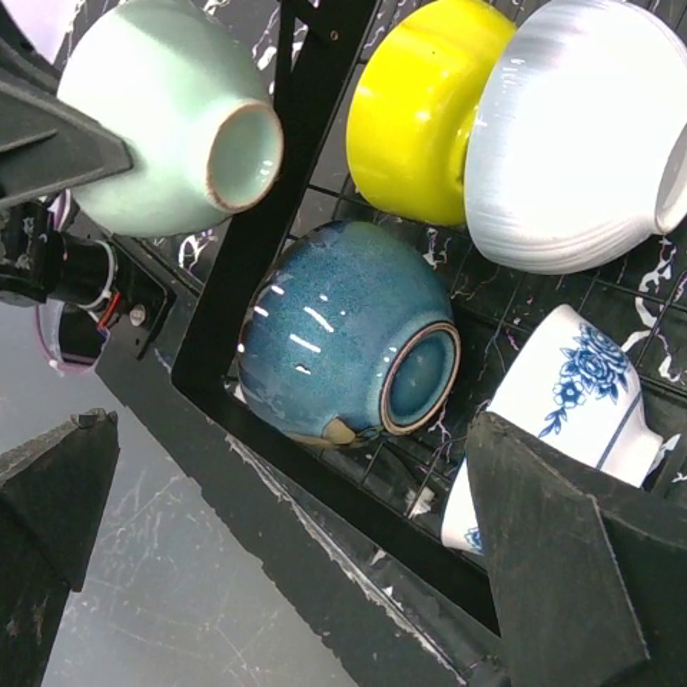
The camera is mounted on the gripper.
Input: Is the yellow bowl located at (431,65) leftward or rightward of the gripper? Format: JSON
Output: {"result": "right"}
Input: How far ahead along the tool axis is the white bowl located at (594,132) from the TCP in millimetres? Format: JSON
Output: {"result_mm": 122}
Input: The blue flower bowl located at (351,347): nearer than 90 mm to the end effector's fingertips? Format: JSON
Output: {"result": false}
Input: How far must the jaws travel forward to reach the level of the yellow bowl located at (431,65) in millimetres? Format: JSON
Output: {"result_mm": 189}
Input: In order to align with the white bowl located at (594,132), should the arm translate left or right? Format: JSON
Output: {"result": "right"}
